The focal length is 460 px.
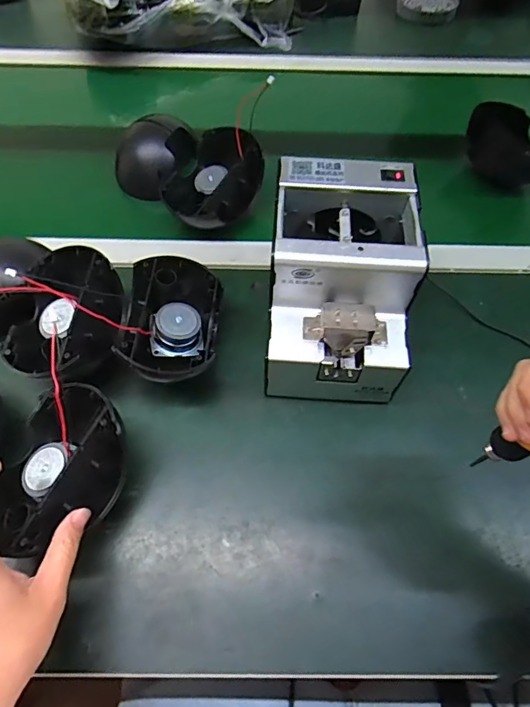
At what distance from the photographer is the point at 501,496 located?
1.347 ft

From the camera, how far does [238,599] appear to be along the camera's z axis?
1.211 ft

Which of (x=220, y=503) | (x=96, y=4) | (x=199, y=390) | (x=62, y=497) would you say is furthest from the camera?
(x=96, y=4)

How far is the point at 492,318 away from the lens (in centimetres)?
50.6

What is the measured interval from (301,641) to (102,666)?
15.2cm

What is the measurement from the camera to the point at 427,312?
488 millimetres

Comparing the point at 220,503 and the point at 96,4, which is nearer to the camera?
the point at 220,503

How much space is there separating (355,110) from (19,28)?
29.45 inches

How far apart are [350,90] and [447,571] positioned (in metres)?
1.103

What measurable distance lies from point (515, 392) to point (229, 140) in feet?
1.463

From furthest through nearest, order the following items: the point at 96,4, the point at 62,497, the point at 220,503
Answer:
1. the point at 96,4
2. the point at 220,503
3. the point at 62,497

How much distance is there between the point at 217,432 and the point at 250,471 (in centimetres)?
5.0

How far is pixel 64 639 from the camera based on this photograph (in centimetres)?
35.9

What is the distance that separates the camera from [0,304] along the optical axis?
451mm

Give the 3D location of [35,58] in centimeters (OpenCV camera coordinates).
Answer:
(-38.2, -49.2, 76.3)

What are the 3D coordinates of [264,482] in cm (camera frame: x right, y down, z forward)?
(0.0, 11.8, 42.0)

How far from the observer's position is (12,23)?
34.27 inches

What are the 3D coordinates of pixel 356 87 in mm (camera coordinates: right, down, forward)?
(221, -643, 1106)

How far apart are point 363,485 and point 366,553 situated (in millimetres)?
60

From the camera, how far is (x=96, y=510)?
1.169 feet

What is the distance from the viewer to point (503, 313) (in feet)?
1.674

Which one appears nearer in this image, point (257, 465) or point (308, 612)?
point (308, 612)
